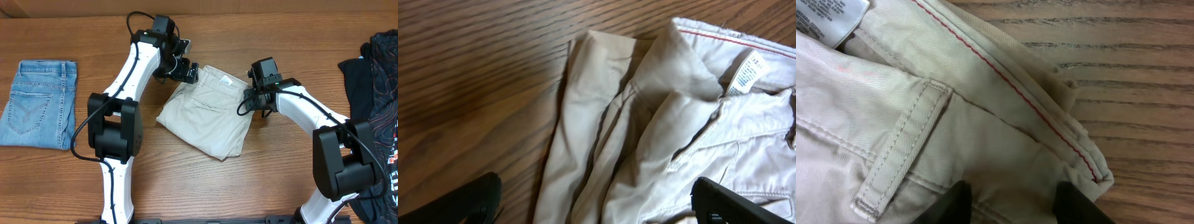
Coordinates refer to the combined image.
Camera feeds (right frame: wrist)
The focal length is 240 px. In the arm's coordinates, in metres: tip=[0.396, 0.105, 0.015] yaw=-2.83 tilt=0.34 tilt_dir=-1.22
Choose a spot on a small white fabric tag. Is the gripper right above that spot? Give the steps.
Small white fabric tag: pixel (816, 4)
Going straight down, the gripper lands at: (1013, 178)
Gap right in the picture ≈ -0.096 m
Gap up in the picture ≈ 0.083 m
Picture right, in the arm's axes = (cos(yaw), sin(yaw)) = (cos(-2.83), sin(-2.83)) = (-0.952, -0.307)
Picture up, in the arm's axes = (-sin(yaw), cos(yaw)) = (0.307, -0.952)
Move = gap right × picture right + gap up × picture up = -0.096 × (-0.952, -0.307) + 0.083 × (0.307, -0.952) = (0.117, -0.050) m
Target = tip + move = (0.396, 0.105) + (0.117, -0.050) = (0.513, 0.055) m
Distance to move = √(0.117² + (-0.050)²) = 0.127 m
Lined up (within 0.02 m)? 0.127 ≥ 0.02, so no
